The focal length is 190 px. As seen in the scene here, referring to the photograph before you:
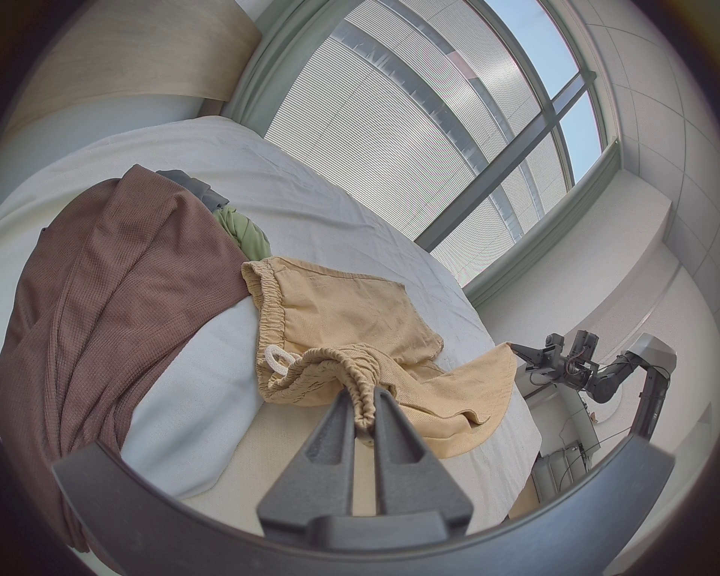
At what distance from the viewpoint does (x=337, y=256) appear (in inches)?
18.41

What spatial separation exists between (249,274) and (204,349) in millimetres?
111

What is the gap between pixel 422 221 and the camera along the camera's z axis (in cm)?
143.3

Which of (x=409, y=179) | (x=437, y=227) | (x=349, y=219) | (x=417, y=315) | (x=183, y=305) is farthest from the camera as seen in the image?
(x=437, y=227)

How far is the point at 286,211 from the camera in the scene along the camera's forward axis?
1.438ft

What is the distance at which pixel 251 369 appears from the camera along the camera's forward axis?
16.9 centimetres

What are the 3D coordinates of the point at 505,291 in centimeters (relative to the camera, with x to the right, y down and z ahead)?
(157.7, 2.5, 180.1)

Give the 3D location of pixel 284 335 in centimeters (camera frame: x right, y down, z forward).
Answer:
(-8.3, 5.2, 20.3)

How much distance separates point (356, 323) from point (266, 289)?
0.17m

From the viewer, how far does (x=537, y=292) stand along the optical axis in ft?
5.09

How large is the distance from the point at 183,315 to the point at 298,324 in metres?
0.12

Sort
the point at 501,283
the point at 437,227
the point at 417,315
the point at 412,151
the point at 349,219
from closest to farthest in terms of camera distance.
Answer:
the point at 417,315 → the point at 349,219 → the point at 412,151 → the point at 437,227 → the point at 501,283

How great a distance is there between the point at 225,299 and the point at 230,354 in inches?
2.34

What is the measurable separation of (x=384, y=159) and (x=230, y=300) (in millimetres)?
1235

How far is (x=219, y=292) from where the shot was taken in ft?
0.59

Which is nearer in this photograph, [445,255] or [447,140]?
[447,140]

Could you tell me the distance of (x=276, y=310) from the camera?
206mm

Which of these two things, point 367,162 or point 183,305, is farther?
point 367,162

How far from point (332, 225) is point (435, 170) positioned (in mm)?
1043

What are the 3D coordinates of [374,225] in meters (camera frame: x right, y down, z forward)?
(0.072, -0.305, 0.910)

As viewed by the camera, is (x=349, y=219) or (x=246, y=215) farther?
(x=349, y=219)

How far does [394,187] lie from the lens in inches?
47.50

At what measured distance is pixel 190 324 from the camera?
0.14 metres
